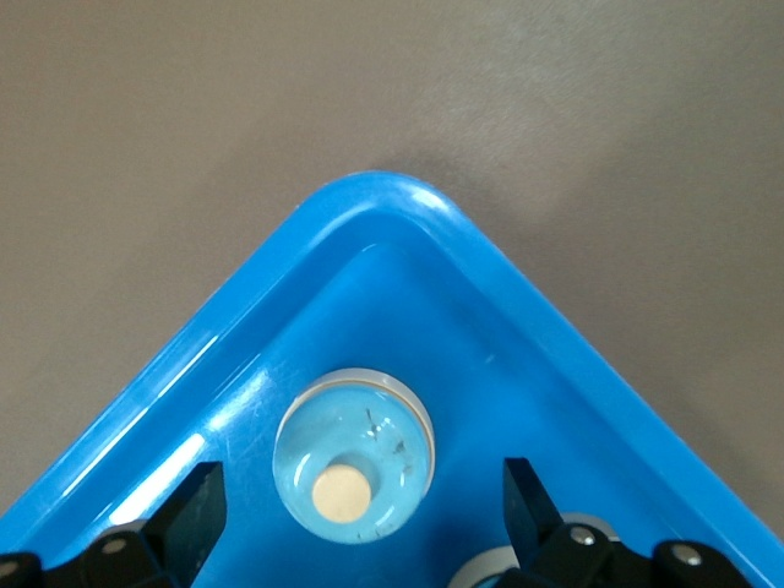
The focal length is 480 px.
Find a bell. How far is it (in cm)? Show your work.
Location: (353, 457)
Opposite edges: (309, 531), (399, 382)
Span in pixels = sqrt((399 - 309)^2 + (531 - 382)^2) = 174 px
Actual span ≈ 6.1 cm
Depth = focal length * actual span / span in pixels = 480 * 6.1 / 174 = 16.8 cm
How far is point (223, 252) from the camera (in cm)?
19.3
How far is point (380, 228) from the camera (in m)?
0.172
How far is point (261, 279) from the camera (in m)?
0.160
